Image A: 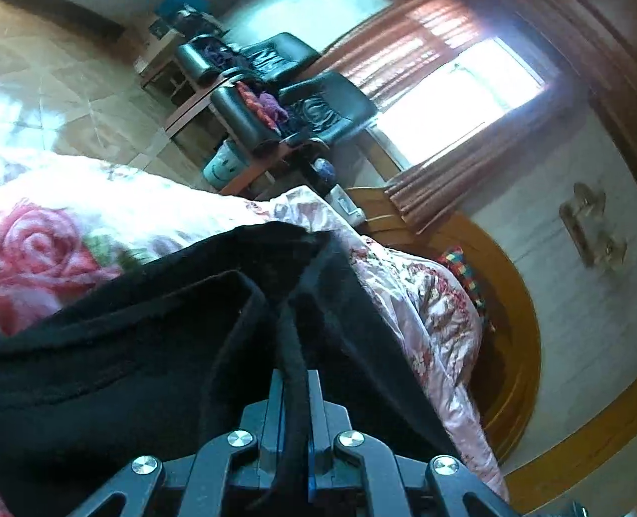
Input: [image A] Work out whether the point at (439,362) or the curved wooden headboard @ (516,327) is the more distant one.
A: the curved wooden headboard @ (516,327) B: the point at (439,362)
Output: A: the curved wooden headboard @ (516,327)
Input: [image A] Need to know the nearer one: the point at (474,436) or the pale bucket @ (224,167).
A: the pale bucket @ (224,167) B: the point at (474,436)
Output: B: the point at (474,436)
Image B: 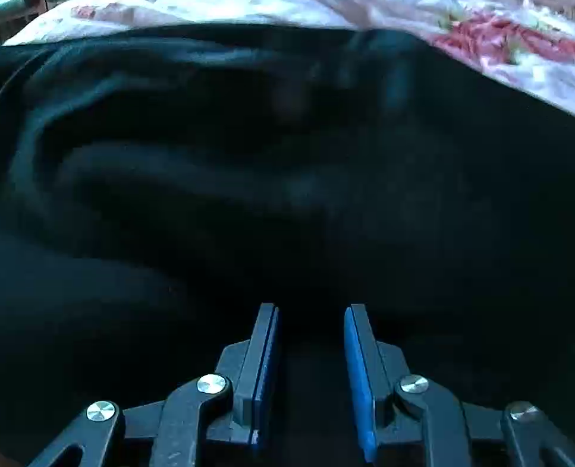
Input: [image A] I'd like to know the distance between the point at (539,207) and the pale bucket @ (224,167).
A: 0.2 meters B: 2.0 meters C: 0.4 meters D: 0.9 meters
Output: B: 2.0 meters
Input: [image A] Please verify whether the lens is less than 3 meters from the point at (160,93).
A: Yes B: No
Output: A: Yes
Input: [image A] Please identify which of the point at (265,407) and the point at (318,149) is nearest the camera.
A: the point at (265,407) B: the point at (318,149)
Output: A: the point at (265,407)
